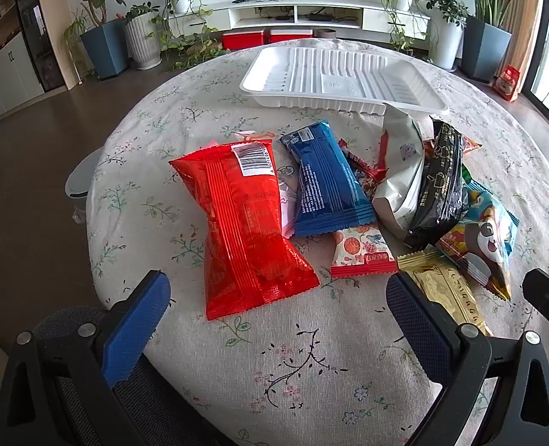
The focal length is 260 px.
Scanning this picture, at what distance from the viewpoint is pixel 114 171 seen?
26.3cm

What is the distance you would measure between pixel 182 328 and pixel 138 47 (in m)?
2.315

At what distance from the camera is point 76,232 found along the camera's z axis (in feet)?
2.899

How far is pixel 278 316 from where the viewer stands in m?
0.165

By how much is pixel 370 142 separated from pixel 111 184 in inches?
11.37

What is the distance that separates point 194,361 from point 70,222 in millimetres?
1156

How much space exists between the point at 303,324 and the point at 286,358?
0.081ft

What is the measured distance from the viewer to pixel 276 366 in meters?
0.143

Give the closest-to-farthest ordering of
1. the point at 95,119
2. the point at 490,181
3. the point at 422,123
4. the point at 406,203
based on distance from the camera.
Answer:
the point at 406,203
the point at 490,181
the point at 422,123
the point at 95,119

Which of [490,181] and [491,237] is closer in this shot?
[491,237]

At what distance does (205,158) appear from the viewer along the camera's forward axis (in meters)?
0.178

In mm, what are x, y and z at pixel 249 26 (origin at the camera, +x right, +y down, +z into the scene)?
(-198, -1482, 1579)

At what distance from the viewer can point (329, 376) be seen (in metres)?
0.136

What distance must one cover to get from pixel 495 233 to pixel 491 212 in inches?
0.70

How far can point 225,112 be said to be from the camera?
320mm

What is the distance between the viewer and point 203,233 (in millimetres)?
208

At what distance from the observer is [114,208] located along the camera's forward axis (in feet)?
0.747

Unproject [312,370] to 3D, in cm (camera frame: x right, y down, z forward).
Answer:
(2.2, 8.9, 14.0)

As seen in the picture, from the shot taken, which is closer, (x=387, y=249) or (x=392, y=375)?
(x=392, y=375)

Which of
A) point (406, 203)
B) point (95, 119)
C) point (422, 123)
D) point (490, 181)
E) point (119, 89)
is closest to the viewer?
point (406, 203)

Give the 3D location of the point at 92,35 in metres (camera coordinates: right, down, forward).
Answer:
(-1.596, -1.562, 1.401)

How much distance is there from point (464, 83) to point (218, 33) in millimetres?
1952
